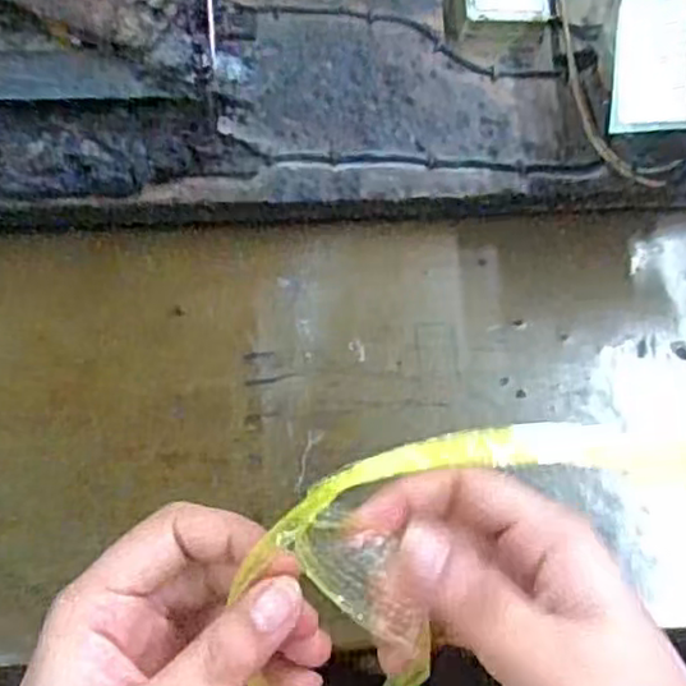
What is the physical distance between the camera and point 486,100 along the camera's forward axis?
45.2 centimetres

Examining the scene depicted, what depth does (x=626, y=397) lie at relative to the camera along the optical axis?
16.18 inches

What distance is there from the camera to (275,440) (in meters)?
0.400

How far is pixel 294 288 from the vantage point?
1.424ft

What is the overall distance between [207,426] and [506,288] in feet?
0.558

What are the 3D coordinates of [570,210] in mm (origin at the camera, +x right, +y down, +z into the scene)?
(123, -72, 447)

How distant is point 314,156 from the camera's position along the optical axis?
0.433m

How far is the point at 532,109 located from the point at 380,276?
12.4cm

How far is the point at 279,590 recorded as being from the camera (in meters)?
0.234

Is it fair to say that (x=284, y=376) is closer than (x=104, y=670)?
No

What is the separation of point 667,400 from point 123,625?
0.282m

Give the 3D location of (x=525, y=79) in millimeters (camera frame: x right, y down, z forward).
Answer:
(101, -145, 456)

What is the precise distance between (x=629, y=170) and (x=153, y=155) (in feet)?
0.804

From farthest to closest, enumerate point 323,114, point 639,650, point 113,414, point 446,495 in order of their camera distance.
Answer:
1. point 323,114
2. point 113,414
3. point 446,495
4. point 639,650

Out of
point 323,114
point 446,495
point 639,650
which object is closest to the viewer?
point 639,650

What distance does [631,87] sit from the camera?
0.364 metres

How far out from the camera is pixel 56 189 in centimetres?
41.5

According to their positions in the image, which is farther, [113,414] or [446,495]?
[113,414]

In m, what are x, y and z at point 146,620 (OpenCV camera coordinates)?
(-0.059, 0.083, 0.254)

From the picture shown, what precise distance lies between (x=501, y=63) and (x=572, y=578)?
0.315 m

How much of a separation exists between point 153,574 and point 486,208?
0.268 m

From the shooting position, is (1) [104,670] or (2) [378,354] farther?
(2) [378,354]

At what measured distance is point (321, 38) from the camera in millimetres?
465
